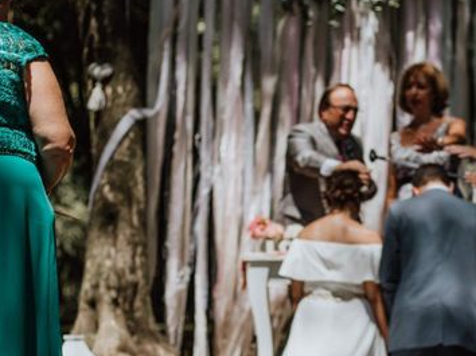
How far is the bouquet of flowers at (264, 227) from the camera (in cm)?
662.9
